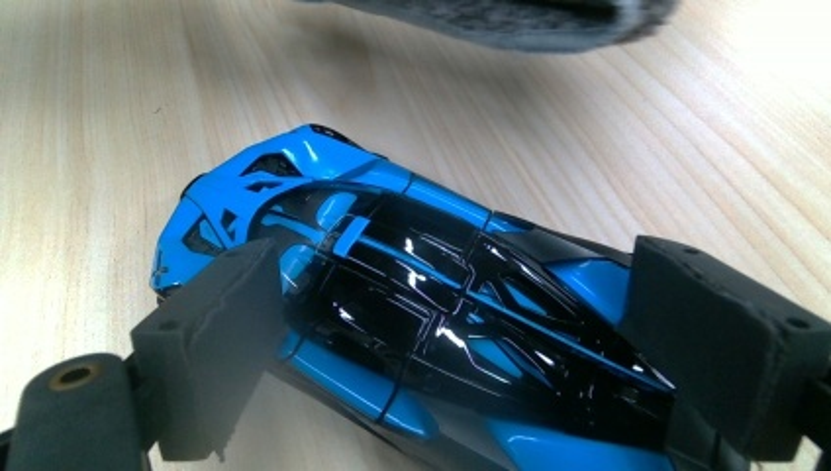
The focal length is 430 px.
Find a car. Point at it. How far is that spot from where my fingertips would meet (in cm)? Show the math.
Where the fingertips would meet: pixel (448, 259), depth ≈ 11.2 cm
Car: pixel (451, 314), depth ≈ 8.1 cm
Ahead = object depth − fingertip depth = 8.1 − 11.2 = -3.1 cm
Right of the fingertips ≈ -0.2 cm
Down from the fingertips ≈ 0.9 cm
Distance = √(ahead² + right² + down²) = √((-3.1)² + (-0.2)² + 0.9²) = 3.2 cm
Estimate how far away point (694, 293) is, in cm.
6.8
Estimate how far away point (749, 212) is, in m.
0.141
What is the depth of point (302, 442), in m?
0.109
